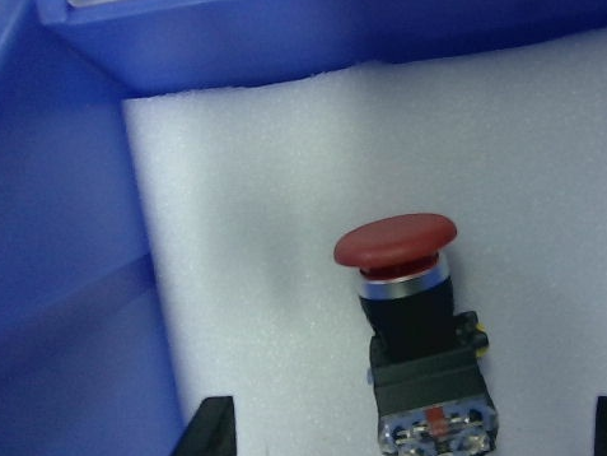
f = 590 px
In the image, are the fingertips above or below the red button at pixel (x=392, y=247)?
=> The fingertips appear below the red button at pixel (x=392, y=247) in the image.
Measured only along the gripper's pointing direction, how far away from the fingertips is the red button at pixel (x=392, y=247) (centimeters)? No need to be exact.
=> The red button at pixel (x=392, y=247) is 1 cm ahead.
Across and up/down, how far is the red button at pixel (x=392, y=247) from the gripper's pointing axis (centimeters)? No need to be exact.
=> To line the gripper up with the red button at pixel (x=392, y=247) in its own frame, it should move 1 cm left and 4 cm up.
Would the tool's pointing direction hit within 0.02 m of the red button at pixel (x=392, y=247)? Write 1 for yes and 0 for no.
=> 0
